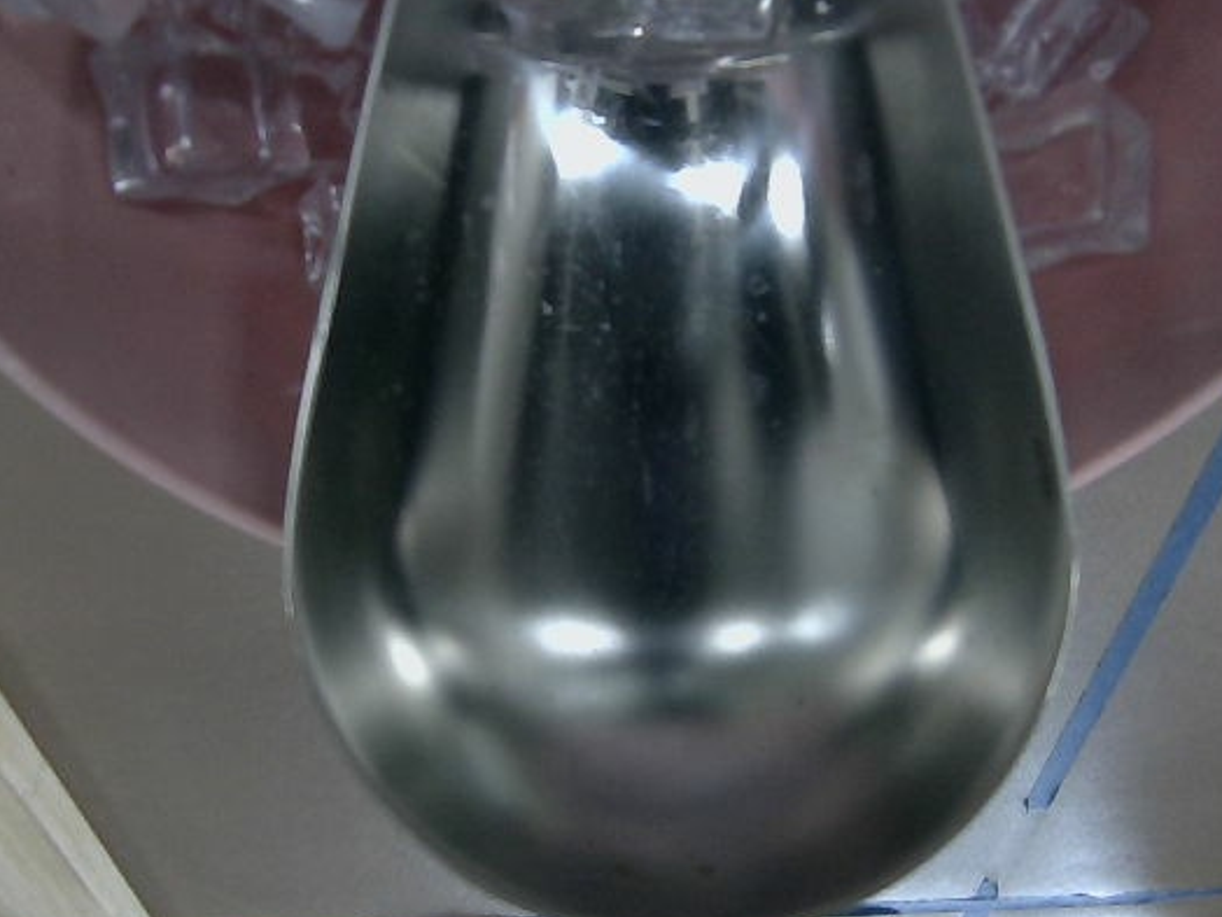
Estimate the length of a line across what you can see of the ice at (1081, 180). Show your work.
Real size ≈ 2.6 cm
Edges: (1062, 86), (1097, 253)
Size in pixels = sqrt((1097 - 1062)^2 + (253 - 86)^2) = 171 px
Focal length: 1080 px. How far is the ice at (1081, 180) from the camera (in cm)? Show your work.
Depth = focal length * real size / size in pixels = 1080 * 2.6 / 171 = 16.4 cm
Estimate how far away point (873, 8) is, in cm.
13.6
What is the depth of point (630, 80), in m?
0.142
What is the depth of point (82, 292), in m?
0.150
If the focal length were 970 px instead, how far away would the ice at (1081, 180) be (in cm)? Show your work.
Depth = focal length * real size / size in pixels = 970 * 2.6 / 171 = 14.7 cm
